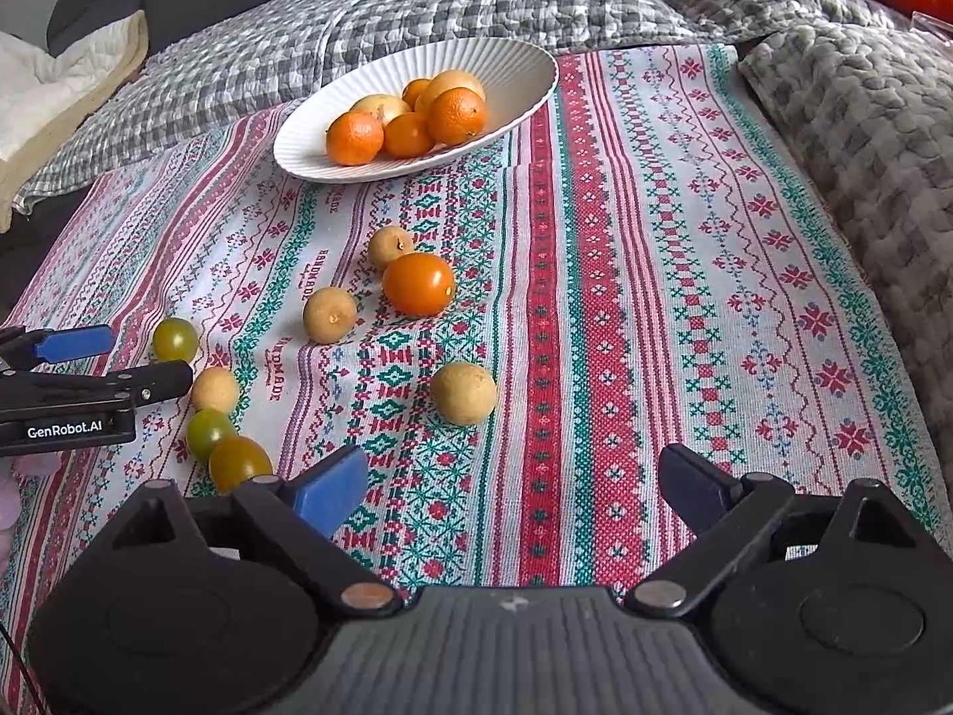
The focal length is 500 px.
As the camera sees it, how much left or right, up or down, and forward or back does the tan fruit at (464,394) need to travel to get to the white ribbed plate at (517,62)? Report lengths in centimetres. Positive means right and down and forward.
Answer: (2.2, -23.1, 15.2)
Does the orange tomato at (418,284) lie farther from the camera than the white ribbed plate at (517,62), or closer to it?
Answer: closer
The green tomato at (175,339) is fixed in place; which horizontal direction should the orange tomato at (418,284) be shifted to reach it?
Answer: left
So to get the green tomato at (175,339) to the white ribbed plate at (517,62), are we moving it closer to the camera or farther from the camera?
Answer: farther
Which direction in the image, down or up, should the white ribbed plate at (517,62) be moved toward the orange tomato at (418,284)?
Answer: down
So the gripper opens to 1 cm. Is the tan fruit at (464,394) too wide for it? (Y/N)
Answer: Y
